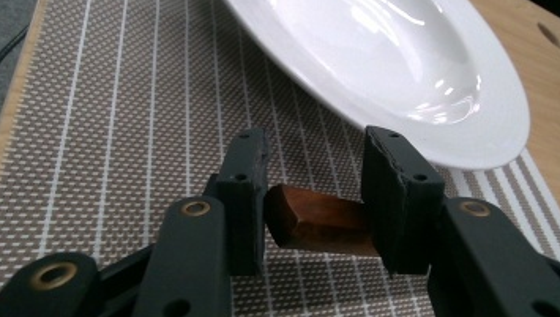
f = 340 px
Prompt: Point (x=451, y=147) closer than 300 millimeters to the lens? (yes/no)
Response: Yes.

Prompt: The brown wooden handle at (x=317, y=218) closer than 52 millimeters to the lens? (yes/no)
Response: No.

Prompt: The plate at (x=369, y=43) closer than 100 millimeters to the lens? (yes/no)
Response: No.

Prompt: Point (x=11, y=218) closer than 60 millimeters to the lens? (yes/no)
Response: No.

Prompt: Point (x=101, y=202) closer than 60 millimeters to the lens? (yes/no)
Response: No.

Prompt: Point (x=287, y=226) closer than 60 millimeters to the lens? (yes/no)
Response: No.

